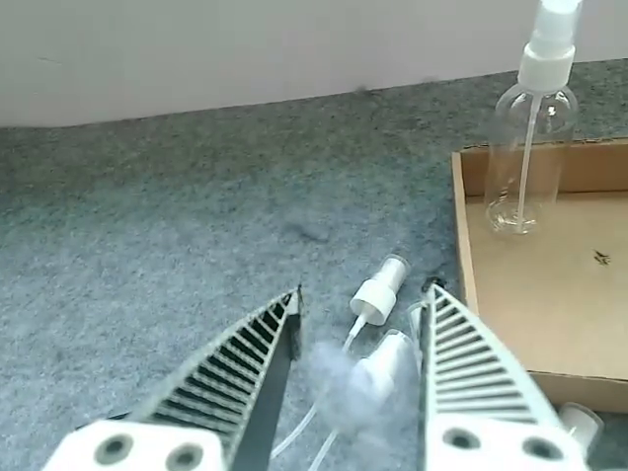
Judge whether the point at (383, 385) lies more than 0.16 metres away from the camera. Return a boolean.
True
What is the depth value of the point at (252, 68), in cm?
About 43.5 centimetres from the camera.
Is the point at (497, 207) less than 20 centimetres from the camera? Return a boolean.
False
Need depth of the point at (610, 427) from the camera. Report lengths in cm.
The camera is 20.6 centimetres from the point at (610, 427).
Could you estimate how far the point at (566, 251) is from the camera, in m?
Estimated at 0.273 metres.
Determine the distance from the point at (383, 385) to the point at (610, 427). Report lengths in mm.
Best guess: 105 millimetres.
